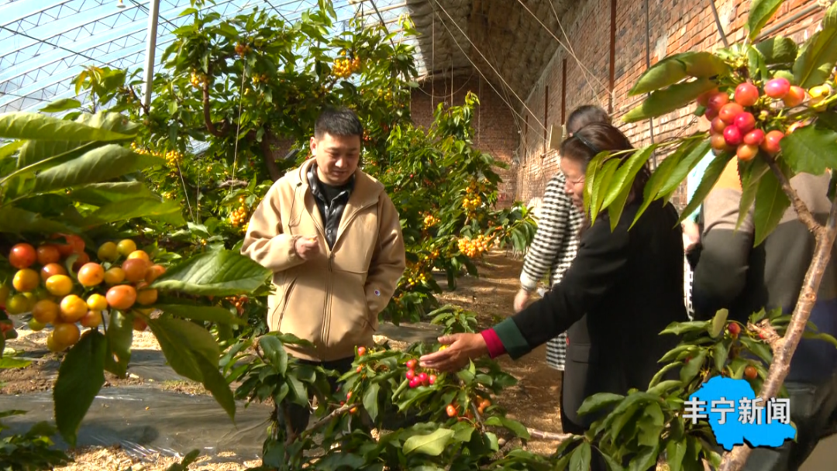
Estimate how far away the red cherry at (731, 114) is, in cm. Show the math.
Opposite edges: (738, 103), (721, 120)
Real size ≈ 2.4 cm
Size in the image = sqrt((738 - 721)^2 + (120 - 103)^2) = 24 px
Focal length ≈ 580 px
Depth = focal length * real size / size in the image = 580 * 2.4 / 24 = 58.0 cm
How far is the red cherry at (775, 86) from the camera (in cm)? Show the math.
Opposite edges: (763, 88), (790, 88)
Real size ≈ 2.7 cm
Size in the image = 790 - 763 = 27 px
Depth = focal length * real size / size in the image = 580 * 2.7 / 27 = 58.0 cm
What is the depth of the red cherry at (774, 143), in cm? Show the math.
Opposite edges: (777, 130), (769, 154)
Real size ≈ 2.7 cm
Size in the image = sqrt((777 - 769)^2 + (154 - 130)^2) = 25 px
Depth = focal length * real size / size in the image = 580 * 2.7 / 25 = 62.6 cm
